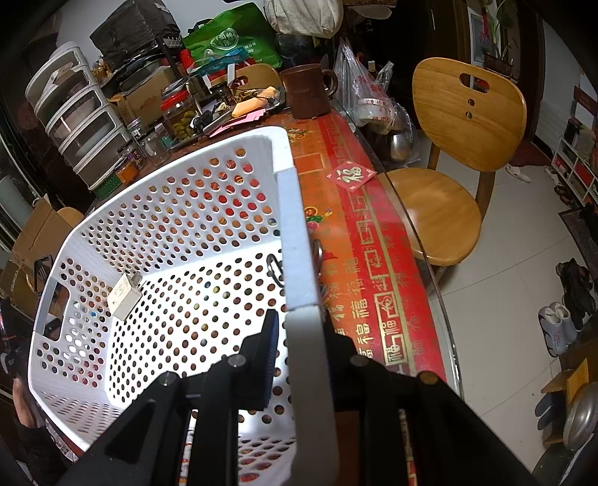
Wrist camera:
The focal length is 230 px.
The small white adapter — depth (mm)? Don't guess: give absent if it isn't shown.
256 mm
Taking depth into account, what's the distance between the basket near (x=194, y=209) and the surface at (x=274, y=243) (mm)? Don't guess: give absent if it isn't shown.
99 mm
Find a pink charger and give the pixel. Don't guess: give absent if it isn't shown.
absent
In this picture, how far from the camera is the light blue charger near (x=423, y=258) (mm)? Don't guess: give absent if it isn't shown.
absent
